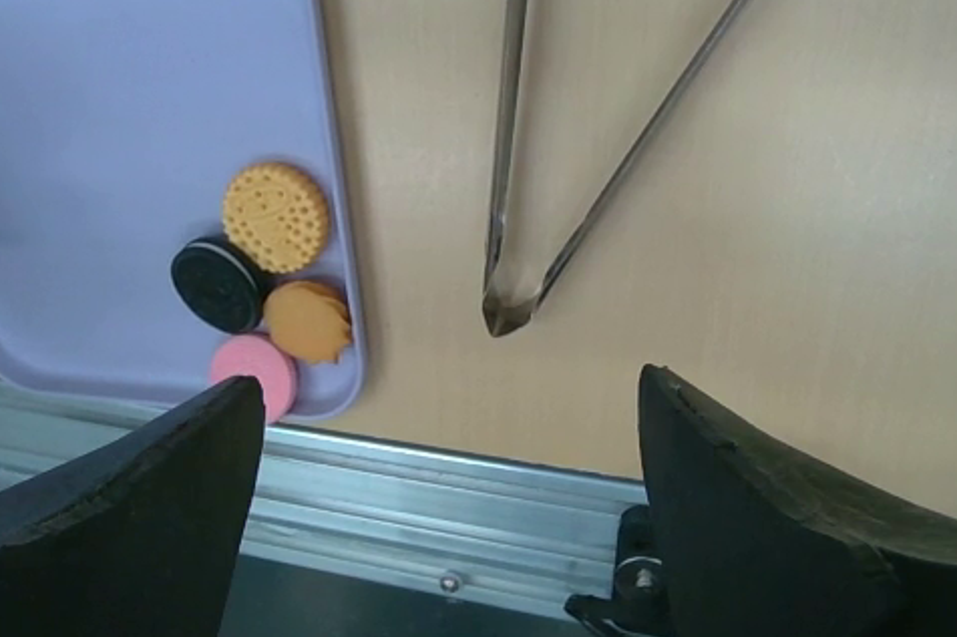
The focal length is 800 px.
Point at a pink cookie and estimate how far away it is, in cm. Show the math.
Location: (246, 354)
Edges: (221, 348), (293, 399)
Span in pixels = √((293 − 221)² + (399 − 348)²) = 88 px
Actual span ≈ 4.2 cm
Distance from the camera = focal length × actual span / span in pixels = 800 × 4.2 / 88 = 38.2 cm
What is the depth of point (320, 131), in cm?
32.2
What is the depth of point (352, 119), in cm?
31.9
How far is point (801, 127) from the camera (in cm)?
27.9
